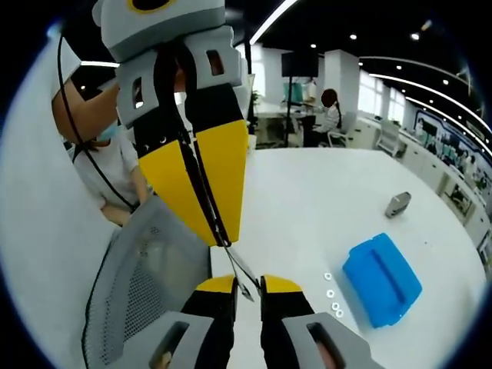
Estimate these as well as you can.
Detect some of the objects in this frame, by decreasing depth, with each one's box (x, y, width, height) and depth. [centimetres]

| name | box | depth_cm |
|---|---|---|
| white office chair | [288, 117, 16, 31] | 222.9 |
| white office chair | [327, 111, 30, 37] | 182.1 |

